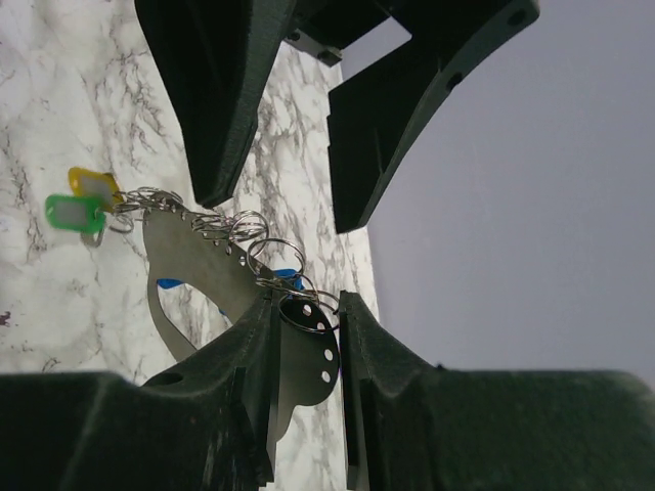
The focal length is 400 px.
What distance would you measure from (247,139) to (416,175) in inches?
27.86

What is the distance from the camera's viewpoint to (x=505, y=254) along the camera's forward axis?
0.689 m

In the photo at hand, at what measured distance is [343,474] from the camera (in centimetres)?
56.6

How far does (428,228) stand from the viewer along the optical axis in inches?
30.30

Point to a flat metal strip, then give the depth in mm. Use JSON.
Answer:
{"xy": [200, 271], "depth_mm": 192}

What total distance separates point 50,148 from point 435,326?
2.079 feet

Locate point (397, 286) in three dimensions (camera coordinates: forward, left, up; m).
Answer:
(0.789, -0.131, -0.076)

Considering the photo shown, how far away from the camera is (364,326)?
0.103 meters

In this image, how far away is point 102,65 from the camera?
0.384 m

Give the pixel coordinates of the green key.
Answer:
[74, 213]

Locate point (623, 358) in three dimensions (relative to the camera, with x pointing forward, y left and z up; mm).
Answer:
(581, -430, -162)

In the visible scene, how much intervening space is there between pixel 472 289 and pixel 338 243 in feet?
0.827

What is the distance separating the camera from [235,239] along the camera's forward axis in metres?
0.179

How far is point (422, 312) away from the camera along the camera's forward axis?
75.6 centimetres

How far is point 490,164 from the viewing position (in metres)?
0.720

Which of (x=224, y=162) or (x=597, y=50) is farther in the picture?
(x=597, y=50)

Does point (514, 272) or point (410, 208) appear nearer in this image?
point (514, 272)

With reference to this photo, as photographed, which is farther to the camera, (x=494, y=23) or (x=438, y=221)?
(x=438, y=221)

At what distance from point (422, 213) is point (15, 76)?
2.085 ft
